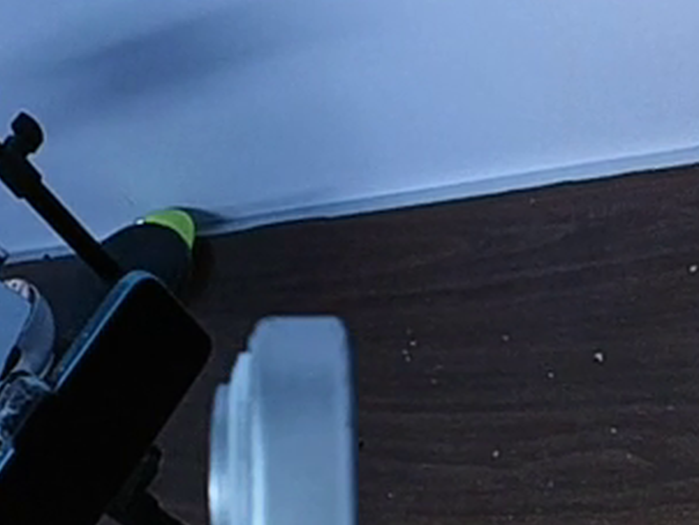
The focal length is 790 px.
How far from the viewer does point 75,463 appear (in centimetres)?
29.9

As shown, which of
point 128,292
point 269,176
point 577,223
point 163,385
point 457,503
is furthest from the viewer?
point 269,176

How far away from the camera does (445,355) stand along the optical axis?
1.741ft

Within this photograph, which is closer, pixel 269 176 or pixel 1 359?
pixel 1 359

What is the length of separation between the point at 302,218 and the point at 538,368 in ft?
0.996

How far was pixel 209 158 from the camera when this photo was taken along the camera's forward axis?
2.424 ft

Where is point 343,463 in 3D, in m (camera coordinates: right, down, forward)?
(0.000, 0.018, 0.070)

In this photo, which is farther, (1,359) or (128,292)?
(1,359)

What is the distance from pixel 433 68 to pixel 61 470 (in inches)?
16.26

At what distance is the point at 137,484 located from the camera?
370 millimetres

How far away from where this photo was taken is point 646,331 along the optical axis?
18.25 inches

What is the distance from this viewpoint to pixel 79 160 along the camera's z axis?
80.0cm

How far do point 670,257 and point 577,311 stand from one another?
72mm

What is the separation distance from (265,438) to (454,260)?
0.526 meters

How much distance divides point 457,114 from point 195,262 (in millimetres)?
297

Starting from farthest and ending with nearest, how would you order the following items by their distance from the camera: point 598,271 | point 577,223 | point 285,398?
point 577,223 > point 598,271 > point 285,398

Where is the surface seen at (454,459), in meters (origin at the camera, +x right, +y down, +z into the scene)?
(0.065, 0.121, 0.472)

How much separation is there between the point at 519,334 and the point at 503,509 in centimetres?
12.6

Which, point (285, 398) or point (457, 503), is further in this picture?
point (457, 503)

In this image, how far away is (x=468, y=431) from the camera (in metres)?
0.481

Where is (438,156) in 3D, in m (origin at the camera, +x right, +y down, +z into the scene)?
(0.075, -0.088, 0.651)

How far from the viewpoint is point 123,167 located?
0.789m

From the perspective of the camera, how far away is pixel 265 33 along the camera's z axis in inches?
23.84
